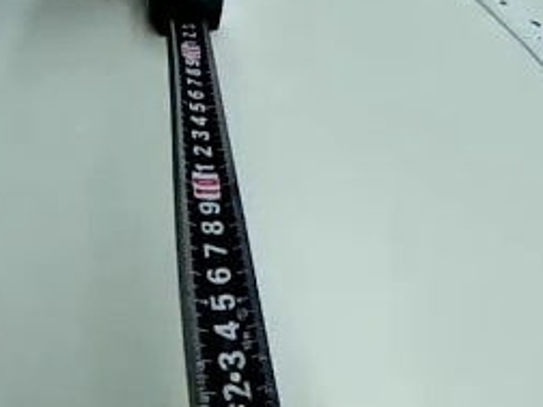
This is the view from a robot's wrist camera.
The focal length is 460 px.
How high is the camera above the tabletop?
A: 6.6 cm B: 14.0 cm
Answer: B
